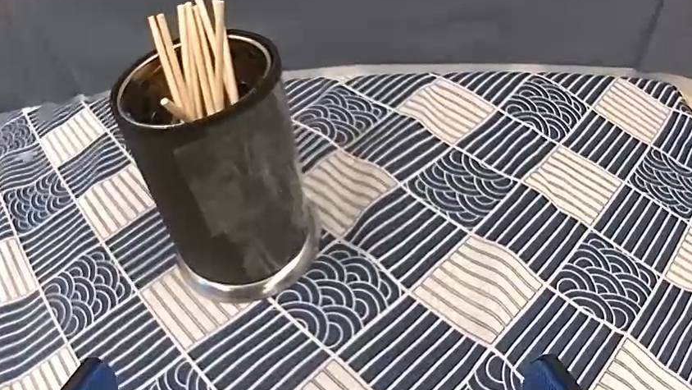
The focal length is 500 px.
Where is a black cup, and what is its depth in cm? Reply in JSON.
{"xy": [221, 176], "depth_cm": 28.3}
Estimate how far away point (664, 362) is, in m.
0.287
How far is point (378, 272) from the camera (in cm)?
36.9
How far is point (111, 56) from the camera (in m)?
0.542
